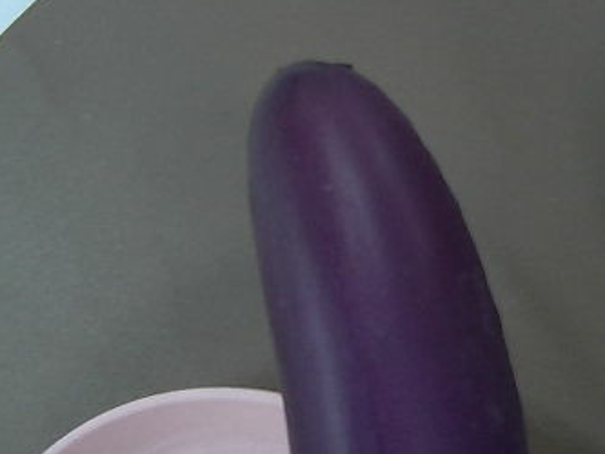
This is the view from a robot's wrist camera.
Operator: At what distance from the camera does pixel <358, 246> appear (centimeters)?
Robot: 9.7
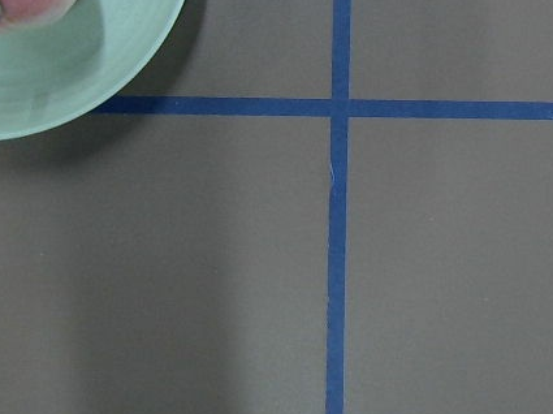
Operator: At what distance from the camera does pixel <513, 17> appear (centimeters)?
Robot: 33.5
